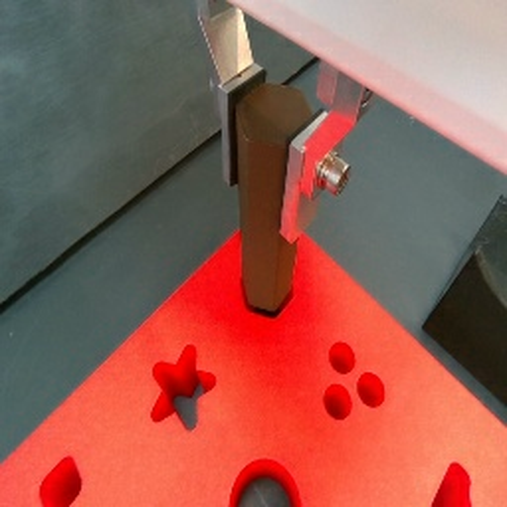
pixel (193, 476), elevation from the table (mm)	50
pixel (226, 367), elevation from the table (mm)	50
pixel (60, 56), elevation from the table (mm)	89
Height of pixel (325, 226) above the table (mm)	0
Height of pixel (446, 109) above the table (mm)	187
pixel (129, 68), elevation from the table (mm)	67
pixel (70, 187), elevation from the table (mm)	33
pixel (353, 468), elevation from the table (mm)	50
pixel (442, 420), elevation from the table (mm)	51
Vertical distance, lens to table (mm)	226
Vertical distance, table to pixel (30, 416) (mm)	0
